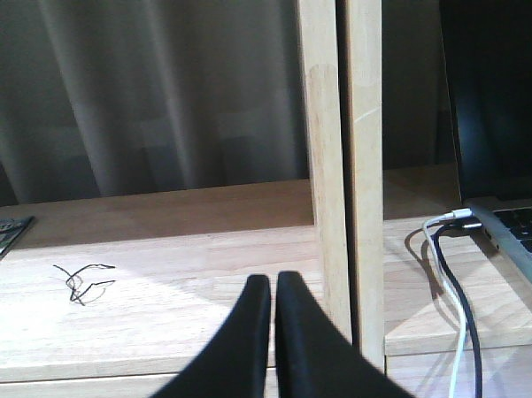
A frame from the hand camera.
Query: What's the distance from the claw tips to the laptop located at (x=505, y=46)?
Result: 0.446 metres.
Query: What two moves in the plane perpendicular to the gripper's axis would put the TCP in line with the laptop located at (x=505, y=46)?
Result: Right by 0.243 metres and up by 0.046 metres.
